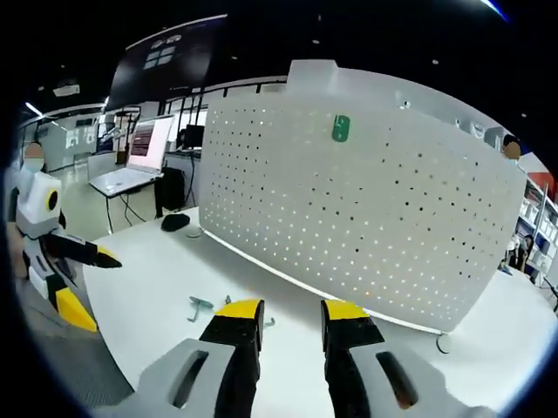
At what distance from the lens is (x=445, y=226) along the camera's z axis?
0.698 ft

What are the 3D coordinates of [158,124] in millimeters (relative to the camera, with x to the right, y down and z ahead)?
(-548, -370, 552)

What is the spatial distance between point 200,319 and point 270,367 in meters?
0.14

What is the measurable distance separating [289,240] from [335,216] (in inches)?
4.21

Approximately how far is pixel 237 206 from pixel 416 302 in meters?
0.42

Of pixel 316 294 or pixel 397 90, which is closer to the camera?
pixel 316 294

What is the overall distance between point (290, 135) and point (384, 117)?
0.532 ft

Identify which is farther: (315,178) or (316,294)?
(316,294)

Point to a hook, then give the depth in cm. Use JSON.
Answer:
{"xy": [200, 306], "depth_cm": 26.3}

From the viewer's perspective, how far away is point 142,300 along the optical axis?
22.4 cm

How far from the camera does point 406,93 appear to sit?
1.85 metres

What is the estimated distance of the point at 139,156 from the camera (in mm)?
591

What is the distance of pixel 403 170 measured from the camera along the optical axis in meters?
0.23

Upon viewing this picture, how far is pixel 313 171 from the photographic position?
300 mm

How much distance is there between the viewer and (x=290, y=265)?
1.214 feet

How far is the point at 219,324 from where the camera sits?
68mm

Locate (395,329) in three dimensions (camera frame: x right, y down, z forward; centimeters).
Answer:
(20.6, 22.8, 26.6)

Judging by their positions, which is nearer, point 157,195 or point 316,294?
point 316,294
